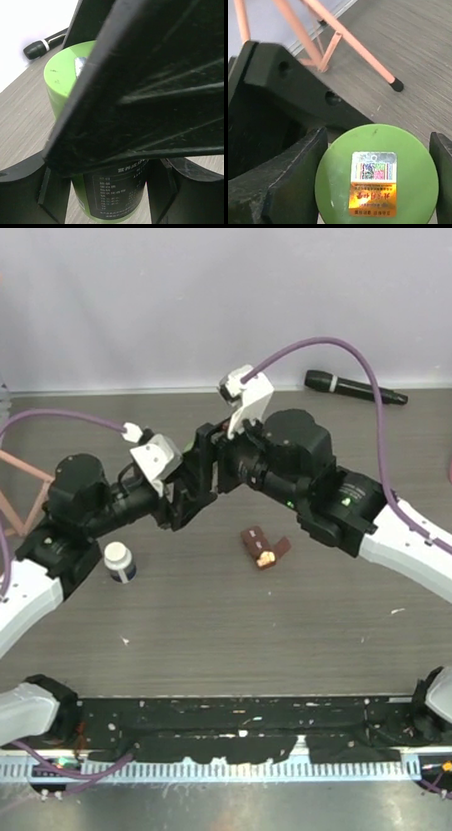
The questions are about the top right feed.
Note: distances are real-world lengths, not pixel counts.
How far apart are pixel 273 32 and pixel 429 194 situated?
671 mm

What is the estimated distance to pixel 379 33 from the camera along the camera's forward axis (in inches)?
24.69

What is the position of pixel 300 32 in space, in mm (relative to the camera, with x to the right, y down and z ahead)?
(-65, -135, 534)

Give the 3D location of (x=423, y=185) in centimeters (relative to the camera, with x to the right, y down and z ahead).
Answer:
(3.2, 2.9, 11.6)

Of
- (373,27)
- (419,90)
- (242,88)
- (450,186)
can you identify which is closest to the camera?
(450,186)

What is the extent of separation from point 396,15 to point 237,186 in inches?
23.99

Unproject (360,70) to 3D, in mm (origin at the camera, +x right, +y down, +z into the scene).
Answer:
(41, -81, 601)

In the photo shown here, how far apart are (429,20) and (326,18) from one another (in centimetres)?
24.5

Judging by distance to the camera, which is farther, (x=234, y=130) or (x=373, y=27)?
(x=373, y=27)

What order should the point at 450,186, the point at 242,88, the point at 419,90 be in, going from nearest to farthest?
the point at 450,186 → the point at 242,88 → the point at 419,90

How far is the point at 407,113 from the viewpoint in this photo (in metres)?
0.52

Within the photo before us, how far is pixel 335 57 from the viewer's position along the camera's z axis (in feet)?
2.10

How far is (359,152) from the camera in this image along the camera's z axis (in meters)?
0.12

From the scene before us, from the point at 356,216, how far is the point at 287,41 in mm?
685

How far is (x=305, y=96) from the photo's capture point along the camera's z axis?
15.4cm

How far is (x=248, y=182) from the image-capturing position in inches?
3.54

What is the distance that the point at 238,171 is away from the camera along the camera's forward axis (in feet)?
0.49

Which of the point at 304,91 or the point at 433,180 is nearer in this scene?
the point at 433,180

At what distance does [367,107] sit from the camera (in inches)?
21.84

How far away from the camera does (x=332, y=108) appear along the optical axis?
0.533ft

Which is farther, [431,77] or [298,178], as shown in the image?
[431,77]

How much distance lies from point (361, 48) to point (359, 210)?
400 millimetres
